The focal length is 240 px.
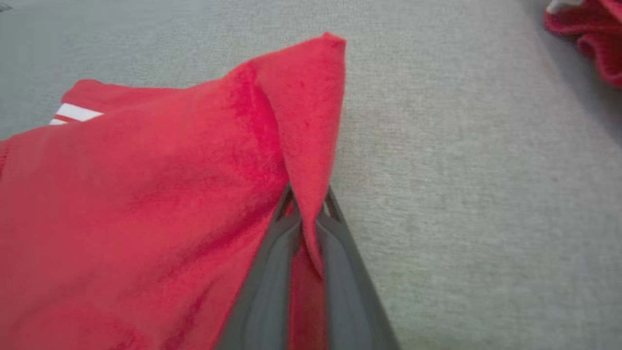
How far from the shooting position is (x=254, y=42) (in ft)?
0.59

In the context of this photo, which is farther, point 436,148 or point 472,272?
point 436,148

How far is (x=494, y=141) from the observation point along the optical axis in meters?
0.13

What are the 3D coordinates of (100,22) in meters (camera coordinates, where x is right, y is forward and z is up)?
(-0.214, 0.231, 0.153)

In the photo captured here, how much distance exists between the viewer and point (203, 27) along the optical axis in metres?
0.20

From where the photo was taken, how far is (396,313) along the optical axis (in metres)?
0.10

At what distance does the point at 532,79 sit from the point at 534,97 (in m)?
0.02

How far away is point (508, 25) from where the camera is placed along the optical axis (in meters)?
0.17

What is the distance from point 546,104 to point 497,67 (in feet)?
0.12

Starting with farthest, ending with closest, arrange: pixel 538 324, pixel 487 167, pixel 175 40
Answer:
pixel 175 40 → pixel 487 167 → pixel 538 324

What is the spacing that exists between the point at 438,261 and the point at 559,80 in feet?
0.47

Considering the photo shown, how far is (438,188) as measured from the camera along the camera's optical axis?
0.12 meters

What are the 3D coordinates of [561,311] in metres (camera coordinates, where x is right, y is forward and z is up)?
(0.106, 0.093, -0.059)

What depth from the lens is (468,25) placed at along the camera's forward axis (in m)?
0.17

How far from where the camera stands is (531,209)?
0.11 metres

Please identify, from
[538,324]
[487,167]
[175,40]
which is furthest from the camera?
[175,40]

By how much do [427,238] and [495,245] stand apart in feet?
0.10

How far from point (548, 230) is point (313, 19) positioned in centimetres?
20.2

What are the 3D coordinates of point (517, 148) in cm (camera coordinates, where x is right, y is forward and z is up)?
(11.0, 12.3, 1.2)

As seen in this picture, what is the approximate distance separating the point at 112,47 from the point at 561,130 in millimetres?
333

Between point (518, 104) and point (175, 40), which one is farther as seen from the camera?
point (175, 40)

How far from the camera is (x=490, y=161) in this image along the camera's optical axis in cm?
12.1

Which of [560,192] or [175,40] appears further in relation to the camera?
[175,40]
